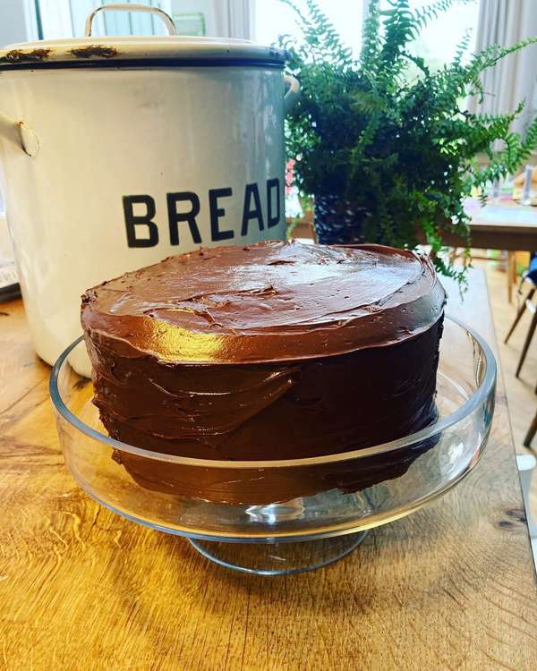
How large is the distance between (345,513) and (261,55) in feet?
1.55

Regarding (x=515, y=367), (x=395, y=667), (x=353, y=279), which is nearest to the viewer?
(x=395, y=667)

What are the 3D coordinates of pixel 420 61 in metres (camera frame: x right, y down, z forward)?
(0.20, -0.37, 0.79)

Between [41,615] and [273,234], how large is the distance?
0.49m

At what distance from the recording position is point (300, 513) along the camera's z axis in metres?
0.39

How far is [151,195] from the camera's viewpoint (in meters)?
0.62

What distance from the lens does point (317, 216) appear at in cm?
92

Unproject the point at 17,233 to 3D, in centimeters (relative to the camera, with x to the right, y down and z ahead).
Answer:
(-30, -12, 69)

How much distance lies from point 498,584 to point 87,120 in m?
0.54

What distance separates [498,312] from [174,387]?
2.88 meters

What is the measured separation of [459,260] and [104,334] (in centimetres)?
327

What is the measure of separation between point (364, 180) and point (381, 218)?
58mm

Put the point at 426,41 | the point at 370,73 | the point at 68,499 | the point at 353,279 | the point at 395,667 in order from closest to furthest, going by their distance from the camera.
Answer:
the point at 395,667 < the point at 353,279 < the point at 68,499 < the point at 370,73 < the point at 426,41

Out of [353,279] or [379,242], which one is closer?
[353,279]

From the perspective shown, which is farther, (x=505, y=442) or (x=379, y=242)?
(x=379, y=242)

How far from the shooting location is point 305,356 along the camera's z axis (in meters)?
0.35

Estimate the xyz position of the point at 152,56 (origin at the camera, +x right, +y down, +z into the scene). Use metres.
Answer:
(-0.11, -0.26, 0.55)

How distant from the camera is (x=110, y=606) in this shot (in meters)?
0.41

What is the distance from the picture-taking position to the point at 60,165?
23.9 inches

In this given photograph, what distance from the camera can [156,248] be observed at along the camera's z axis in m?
0.64

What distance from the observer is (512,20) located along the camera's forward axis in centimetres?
319

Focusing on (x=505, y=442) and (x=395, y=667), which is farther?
(x=505, y=442)

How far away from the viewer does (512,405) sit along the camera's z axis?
2084 millimetres
